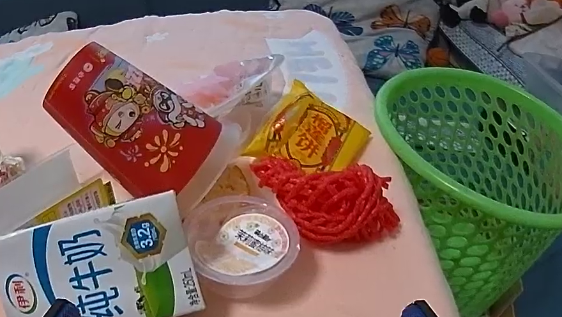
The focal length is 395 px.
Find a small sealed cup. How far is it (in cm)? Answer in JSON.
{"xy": [245, 244], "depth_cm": 22.8}
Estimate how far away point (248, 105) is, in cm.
33.6
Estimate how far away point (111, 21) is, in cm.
136.3
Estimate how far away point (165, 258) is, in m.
0.193
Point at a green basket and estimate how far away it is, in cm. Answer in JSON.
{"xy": [489, 176], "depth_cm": 47.1}
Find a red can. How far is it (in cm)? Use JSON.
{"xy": [135, 122], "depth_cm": 22.1}
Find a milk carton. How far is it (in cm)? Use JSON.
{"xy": [97, 263], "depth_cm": 18.6}
